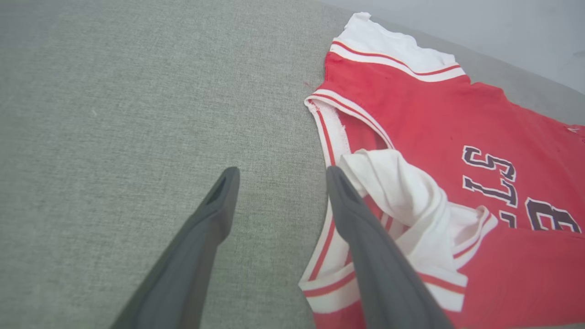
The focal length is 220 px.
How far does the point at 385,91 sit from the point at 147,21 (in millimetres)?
242

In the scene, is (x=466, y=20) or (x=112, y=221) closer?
(x=112, y=221)

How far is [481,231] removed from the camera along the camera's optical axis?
15.2cm

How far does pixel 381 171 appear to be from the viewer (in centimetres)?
13.6

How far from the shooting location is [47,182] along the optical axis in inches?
5.21

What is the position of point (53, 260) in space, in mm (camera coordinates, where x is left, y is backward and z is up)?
(131, -117, -58)

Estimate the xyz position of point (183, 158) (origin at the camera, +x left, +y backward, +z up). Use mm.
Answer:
(74, -155, -2)

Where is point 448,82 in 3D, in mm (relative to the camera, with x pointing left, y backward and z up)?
(-178, -250, 83)

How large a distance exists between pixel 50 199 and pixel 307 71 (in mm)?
218

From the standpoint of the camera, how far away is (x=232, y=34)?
23.1 centimetres

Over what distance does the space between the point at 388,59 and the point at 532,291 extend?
23.9 cm

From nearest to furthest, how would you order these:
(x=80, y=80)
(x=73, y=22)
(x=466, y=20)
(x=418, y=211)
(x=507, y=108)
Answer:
1. (x=418, y=211)
2. (x=80, y=80)
3. (x=73, y=22)
4. (x=507, y=108)
5. (x=466, y=20)

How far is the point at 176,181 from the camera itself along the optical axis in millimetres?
147

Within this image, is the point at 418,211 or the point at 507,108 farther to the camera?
the point at 507,108

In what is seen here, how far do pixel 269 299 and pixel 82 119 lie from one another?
0.177 m

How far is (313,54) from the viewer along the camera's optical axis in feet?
0.790

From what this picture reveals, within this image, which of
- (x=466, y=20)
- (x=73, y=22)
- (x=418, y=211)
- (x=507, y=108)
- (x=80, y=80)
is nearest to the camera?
(x=418, y=211)

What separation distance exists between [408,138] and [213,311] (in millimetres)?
199

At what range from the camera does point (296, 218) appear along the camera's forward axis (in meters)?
0.152

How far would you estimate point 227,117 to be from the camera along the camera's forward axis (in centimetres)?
17.8

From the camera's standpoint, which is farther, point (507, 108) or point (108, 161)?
point (507, 108)

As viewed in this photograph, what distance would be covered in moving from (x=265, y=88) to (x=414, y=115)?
0.480 feet

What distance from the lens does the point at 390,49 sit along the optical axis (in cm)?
26.6
